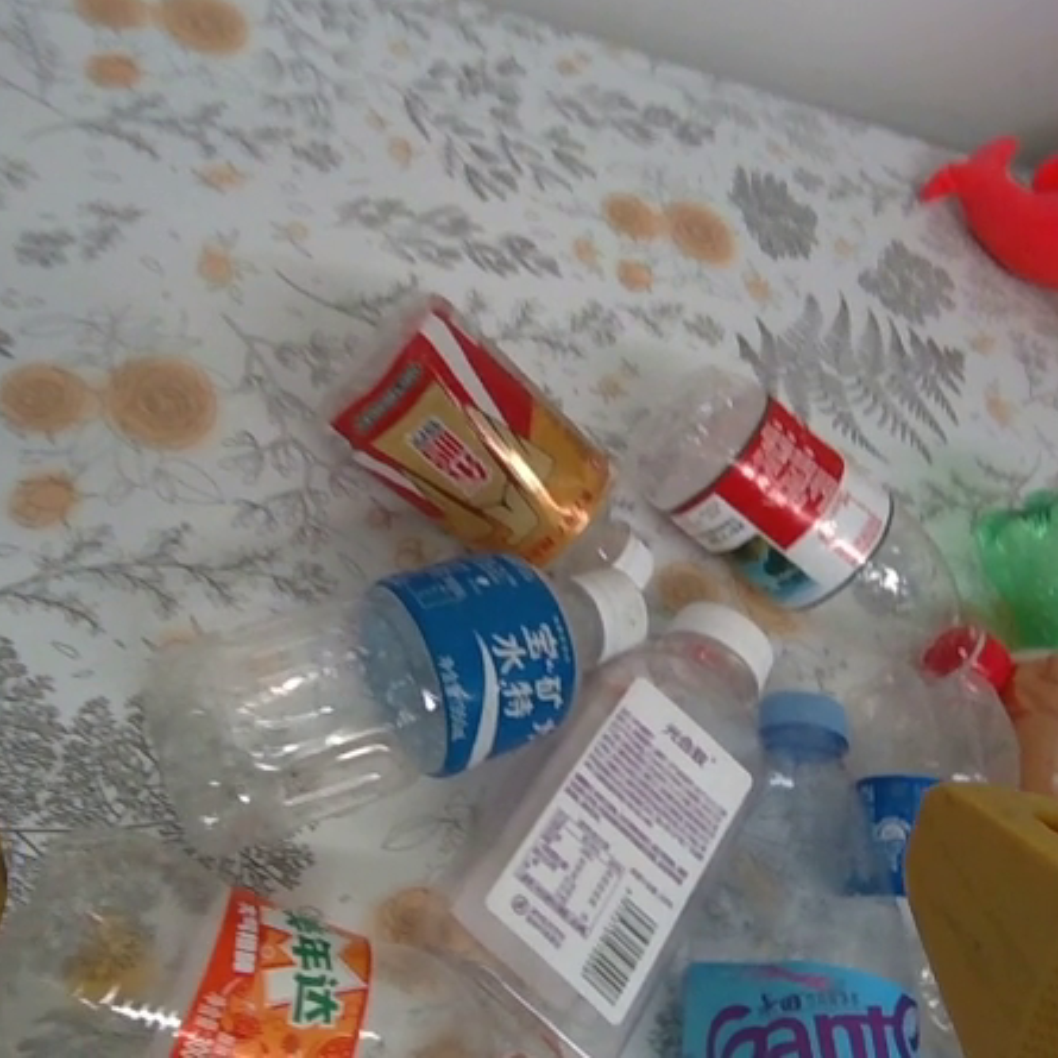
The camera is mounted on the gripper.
Which side of the photo, bottom or top, should a crop start from so that the white-labelled bottle at column 624, row 845 disappears before the red-labelled bottle at column 469, row 441? -> bottom
If each object's y is its pixel distance from the top edge of the image, which is farther from zero, the white-labelled bottle at column 624, row 845 or the red-labelled bottle at column 469, row 441? -> the white-labelled bottle
